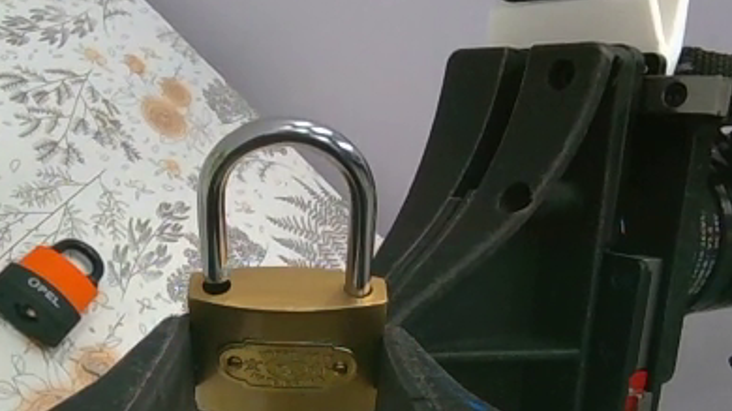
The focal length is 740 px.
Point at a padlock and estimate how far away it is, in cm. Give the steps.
Location: (286, 338)
Edge pixels: (198, 272), (370, 272)
Apparent size = 370 − 198 = 172 px
Actual size ≈ 3.2 cm
Depth = focal length × actual size / apparent size = 740 × 3.2 / 172 = 13.8 cm
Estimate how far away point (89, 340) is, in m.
0.402
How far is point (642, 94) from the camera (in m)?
0.181
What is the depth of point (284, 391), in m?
0.142
